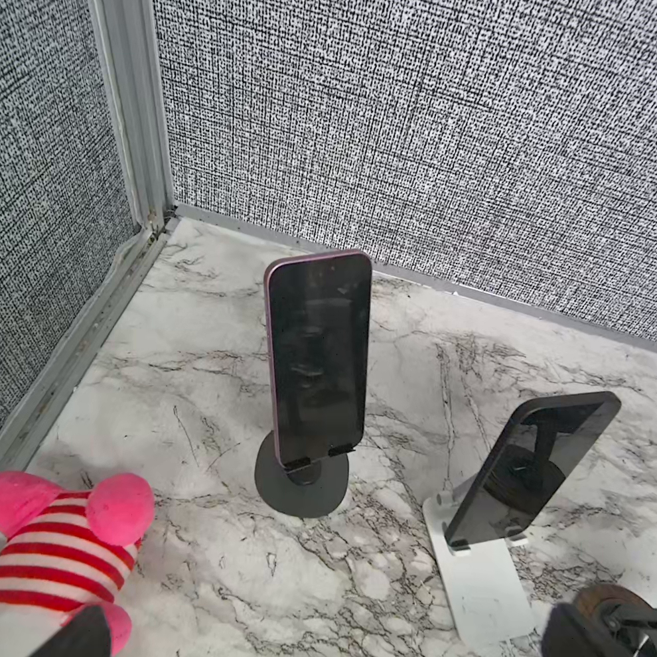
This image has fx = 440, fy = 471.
Prompt: When the pink-and-white plush toy is dragged toward the photo's centre, which side of it trails, right or left?
Response: left

Prompt: Moving from the black phone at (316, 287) to the pink-and-white plush toy, does the horizontal pixel coordinate increase?
Response: no

